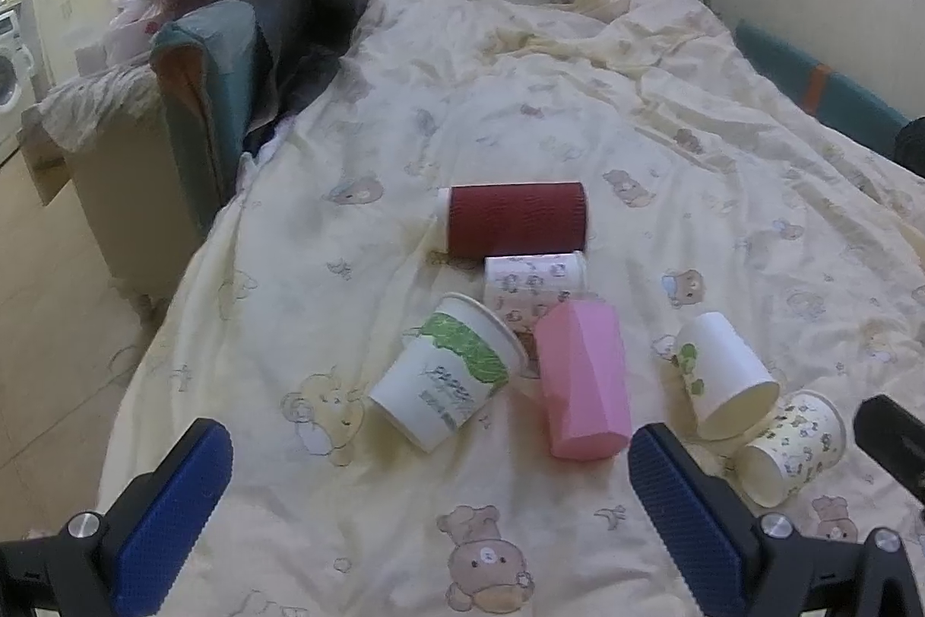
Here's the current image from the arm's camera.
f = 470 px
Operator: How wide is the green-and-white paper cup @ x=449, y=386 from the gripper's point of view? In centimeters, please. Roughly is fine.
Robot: 6 centimeters
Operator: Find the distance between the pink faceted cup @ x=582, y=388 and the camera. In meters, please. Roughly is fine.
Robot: 0.28 meters
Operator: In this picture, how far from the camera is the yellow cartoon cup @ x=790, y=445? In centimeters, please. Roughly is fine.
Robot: 23 centimeters
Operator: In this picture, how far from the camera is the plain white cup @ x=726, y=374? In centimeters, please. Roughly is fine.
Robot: 28 centimeters
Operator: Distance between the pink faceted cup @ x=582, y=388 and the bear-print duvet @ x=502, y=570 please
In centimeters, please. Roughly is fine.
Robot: 12 centimeters
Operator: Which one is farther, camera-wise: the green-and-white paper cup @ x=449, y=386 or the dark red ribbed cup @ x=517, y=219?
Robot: the dark red ribbed cup
